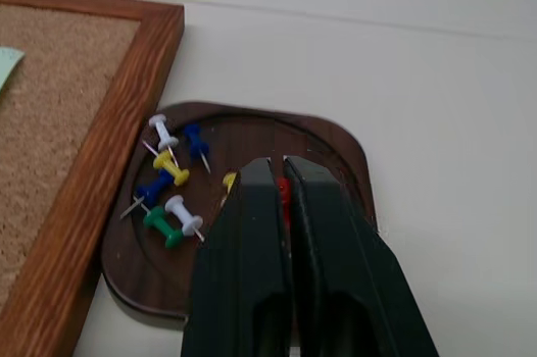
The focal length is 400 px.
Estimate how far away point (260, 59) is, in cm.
20.9
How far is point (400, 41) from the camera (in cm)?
23.7
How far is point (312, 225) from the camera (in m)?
0.07
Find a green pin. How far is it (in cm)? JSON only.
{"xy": [154, 218], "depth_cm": 13.2}
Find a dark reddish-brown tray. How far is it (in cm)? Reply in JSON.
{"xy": [147, 274], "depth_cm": 12.0}
